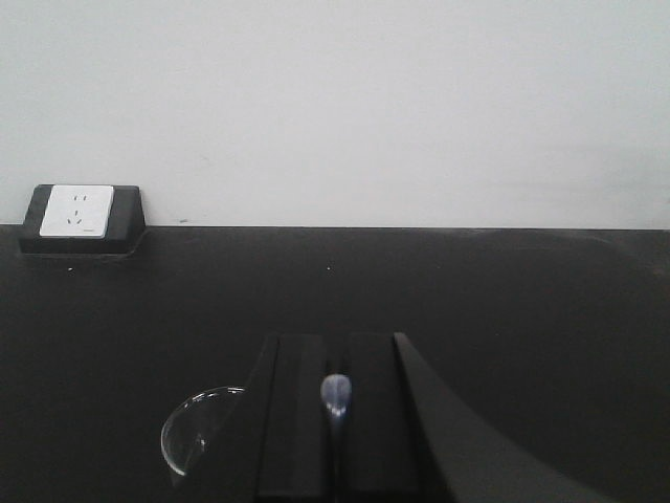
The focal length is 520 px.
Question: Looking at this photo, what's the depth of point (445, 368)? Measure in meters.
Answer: Maybe 0.541 meters.

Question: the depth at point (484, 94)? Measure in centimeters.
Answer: Maybe 74.1 centimeters.

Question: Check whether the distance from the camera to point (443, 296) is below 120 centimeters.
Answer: Yes.

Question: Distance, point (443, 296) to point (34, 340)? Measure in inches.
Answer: Estimated: 18.7 inches.

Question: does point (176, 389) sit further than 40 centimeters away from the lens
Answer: Yes.

